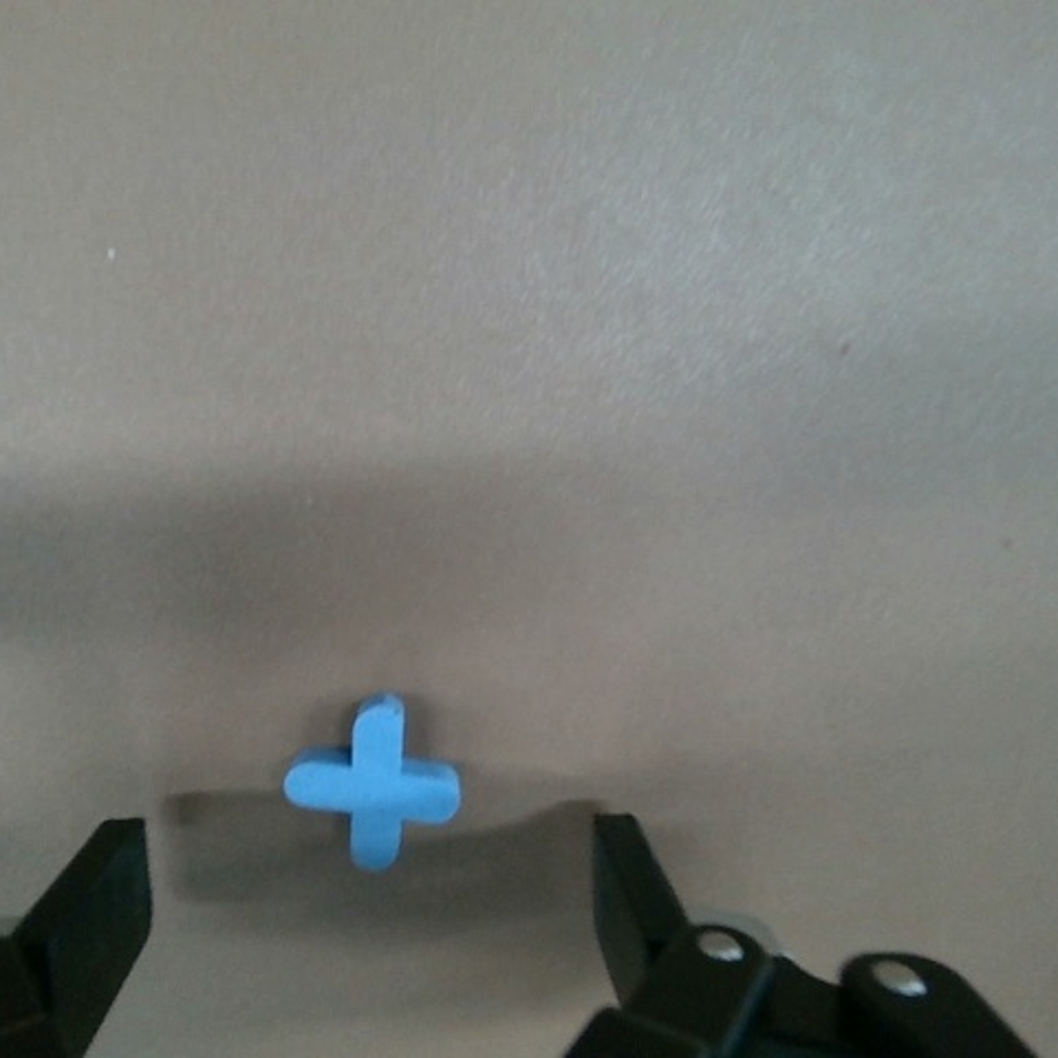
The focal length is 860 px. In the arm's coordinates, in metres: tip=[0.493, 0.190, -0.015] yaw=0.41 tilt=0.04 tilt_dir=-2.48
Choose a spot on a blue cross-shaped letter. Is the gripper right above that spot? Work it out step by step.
Blue cross-shaped letter: pixel (369, 781)
Where the gripper would land: (370, 842)
Offset right in the image ≈ 0.001 m
Offset up in the image ≈ 0.020 m
Image right, in the arm's axes = (cos(yaw), sin(yaw)) = (cos(0.41), sin(0.41)) = (0.917, 0.399)
Image up, in the arm's axes = (-sin(yaw), cos(yaw)) = (-0.399, 0.917)
Move = offset right × image right + offset up × image up = 0.001 × (0.917, 0.399) + 0.020 × (-0.399, 0.917) = (-0.007, 0.019) m
New position = tip + move = (0.493, 0.190) + (-0.007, 0.019) = (0.486, 0.209) m
Length of the move = √((-0.007)² + 0.019²) = 0.02025 m
Lined up (within 0.02 m)? 0.02025 ≥ 0.02, so no
